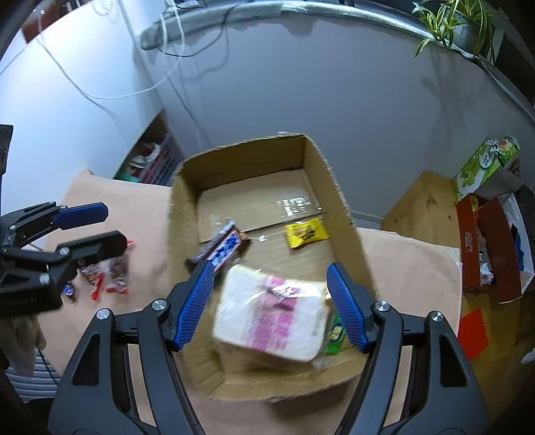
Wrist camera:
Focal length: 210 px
Which is the more distant of the green packet and the yellow candy?
The yellow candy.

Give me a length estimate for the yellow candy. Use m.
~0.047 meters.

Determine the distance from the bagged bread seen at (273,318) to the chocolate bar seen at (222,249). Use m.
~0.087 meters.

